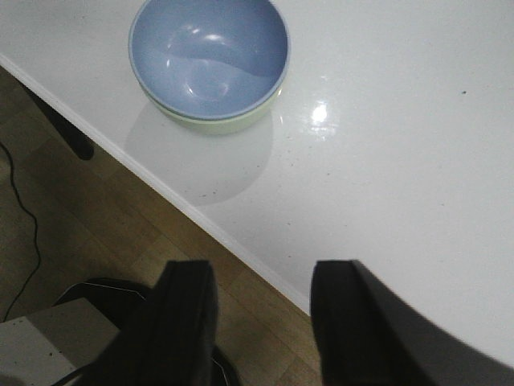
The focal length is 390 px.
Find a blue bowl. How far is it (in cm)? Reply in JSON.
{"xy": [210, 59], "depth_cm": 39.2}
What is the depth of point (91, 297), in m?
0.958
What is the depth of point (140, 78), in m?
0.323
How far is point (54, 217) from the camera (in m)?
1.169
